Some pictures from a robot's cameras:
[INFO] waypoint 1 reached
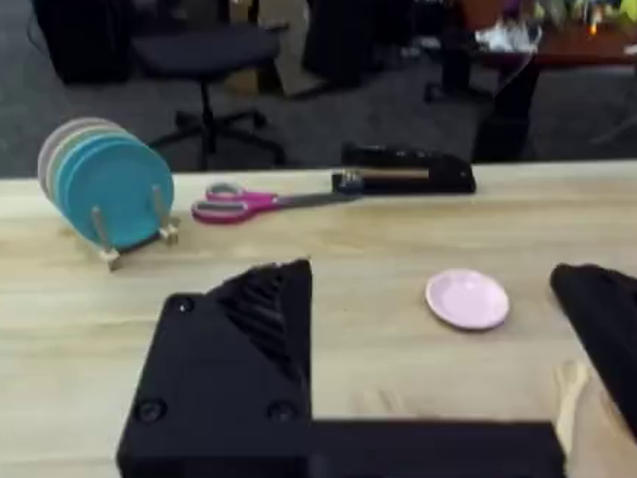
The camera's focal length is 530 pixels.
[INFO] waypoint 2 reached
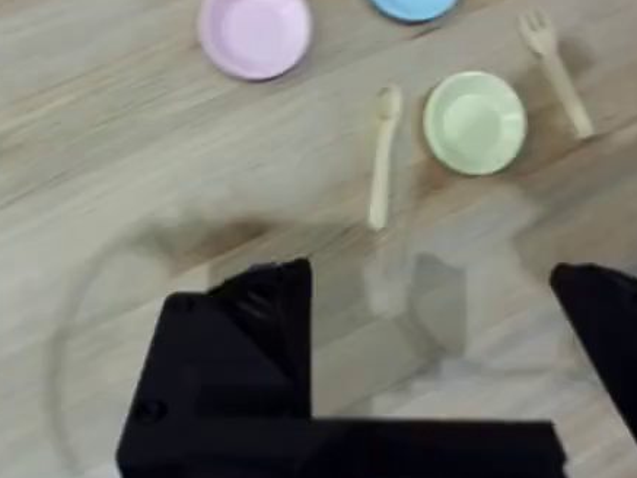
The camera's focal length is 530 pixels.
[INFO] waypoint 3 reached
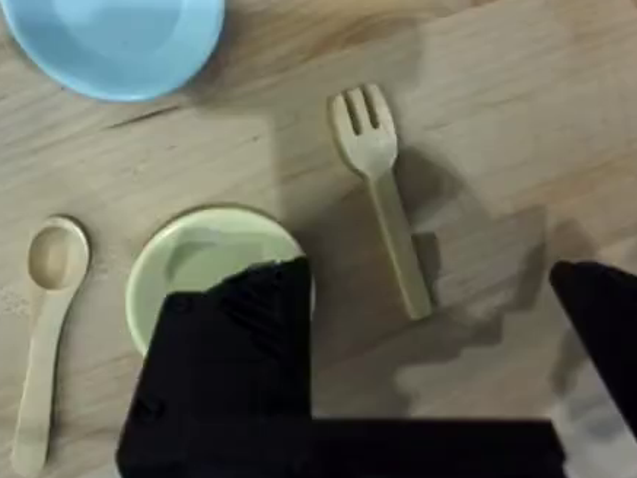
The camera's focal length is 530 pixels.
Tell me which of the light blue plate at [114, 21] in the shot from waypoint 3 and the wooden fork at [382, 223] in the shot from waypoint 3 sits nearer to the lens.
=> The light blue plate
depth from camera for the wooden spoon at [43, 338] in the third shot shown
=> Approximately 0.217 m
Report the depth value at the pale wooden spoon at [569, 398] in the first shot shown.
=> Approximately 0.442 m
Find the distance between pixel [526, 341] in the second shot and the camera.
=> Approximately 0.407 m
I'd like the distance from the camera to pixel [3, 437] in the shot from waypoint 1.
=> Approximately 0.414 m
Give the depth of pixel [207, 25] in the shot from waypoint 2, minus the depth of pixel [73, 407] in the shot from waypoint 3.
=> 0.152 m
